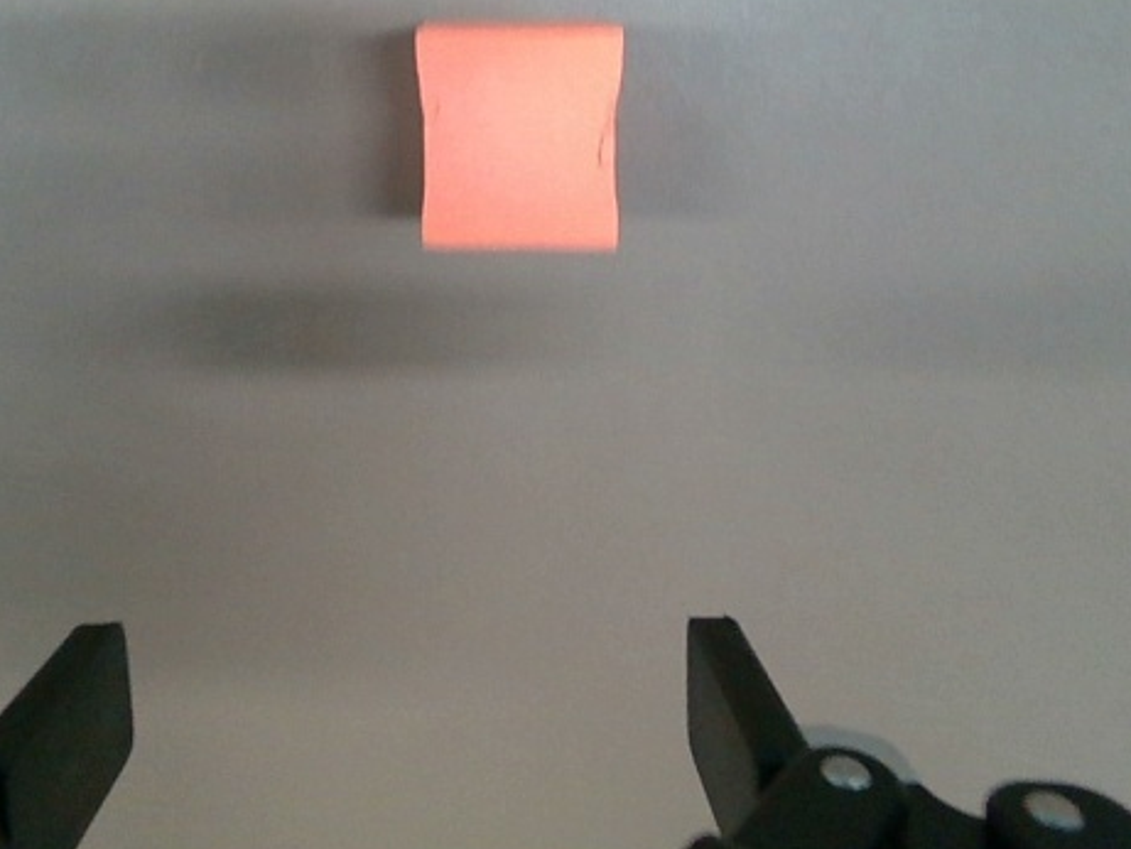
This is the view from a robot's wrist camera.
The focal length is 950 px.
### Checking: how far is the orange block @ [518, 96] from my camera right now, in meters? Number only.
0.271

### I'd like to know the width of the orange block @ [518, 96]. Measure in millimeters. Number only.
54

